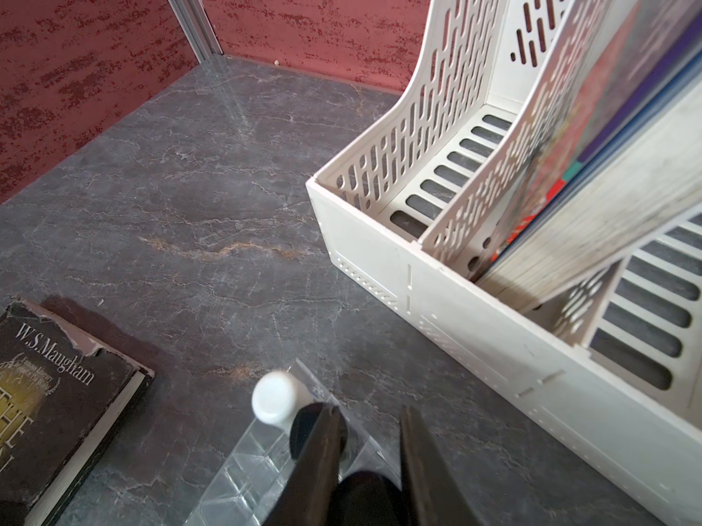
1. I want the one farther from the camera, the surface at (266, 414) or the surface at (179, 408).
surface at (179, 408)
2. depth of the surface at (381, 250)
I need it in cm. Roughly is fine. Number only.
17
3. depth from camera for the surface at (617, 489)
I need it in cm. Roughly is fine. Number only.
16
4. depth of the surface at (370, 382)
I need it in cm. Roughly is fine. Number only.
20
